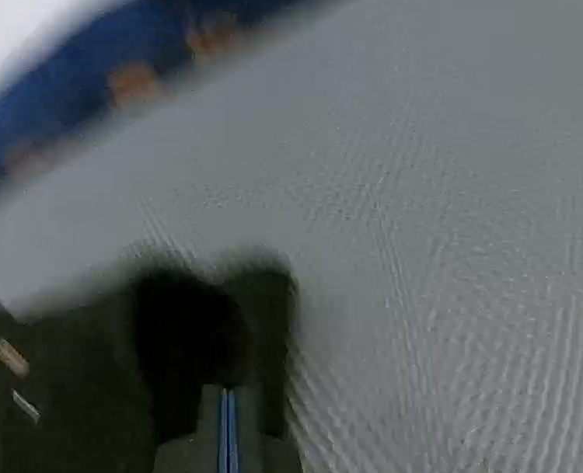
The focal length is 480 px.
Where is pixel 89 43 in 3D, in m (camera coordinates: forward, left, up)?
(0.475, 0.218, 0.223)

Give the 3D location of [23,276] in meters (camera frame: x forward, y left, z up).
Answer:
(0.381, 0.239, -0.033)

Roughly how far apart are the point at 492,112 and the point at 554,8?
15.8cm

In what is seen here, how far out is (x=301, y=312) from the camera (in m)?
0.239

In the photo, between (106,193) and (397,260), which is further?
(106,193)

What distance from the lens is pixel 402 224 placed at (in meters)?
0.250

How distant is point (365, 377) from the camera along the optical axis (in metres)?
0.202

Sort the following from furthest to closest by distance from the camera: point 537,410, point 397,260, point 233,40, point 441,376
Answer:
point 233,40 → point 397,260 → point 441,376 → point 537,410

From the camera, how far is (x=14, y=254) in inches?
16.45

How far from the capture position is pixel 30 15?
0.519 meters

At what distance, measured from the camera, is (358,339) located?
21.6 cm

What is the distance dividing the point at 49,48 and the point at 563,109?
0.526 m

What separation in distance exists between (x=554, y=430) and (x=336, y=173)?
197 millimetres

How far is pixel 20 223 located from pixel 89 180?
0.101m

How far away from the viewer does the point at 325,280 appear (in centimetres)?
24.7

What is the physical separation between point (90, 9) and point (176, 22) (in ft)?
0.380

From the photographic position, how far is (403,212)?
0.255 metres

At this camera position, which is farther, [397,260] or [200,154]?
[200,154]

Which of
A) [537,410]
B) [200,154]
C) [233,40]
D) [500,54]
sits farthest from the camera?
[233,40]

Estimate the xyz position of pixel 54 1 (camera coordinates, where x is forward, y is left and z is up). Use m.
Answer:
(0.511, 0.292, 0.313)

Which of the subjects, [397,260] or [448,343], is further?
[397,260]

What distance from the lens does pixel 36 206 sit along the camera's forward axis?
462 millimetres

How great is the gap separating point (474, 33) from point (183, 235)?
0.277m
